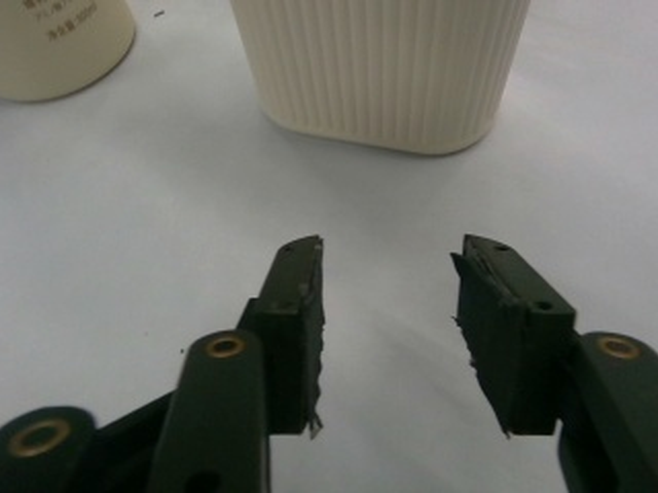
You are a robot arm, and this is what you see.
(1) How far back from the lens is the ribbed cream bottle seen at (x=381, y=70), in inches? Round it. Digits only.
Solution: 6
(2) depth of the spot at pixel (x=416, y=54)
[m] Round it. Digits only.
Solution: 0.14
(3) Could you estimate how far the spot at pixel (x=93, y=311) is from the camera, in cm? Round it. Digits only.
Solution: 15
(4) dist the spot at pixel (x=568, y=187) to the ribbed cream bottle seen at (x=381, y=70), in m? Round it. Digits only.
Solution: 0.08
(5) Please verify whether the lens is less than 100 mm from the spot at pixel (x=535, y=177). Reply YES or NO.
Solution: NO
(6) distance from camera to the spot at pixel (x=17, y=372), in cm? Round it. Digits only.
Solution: 15
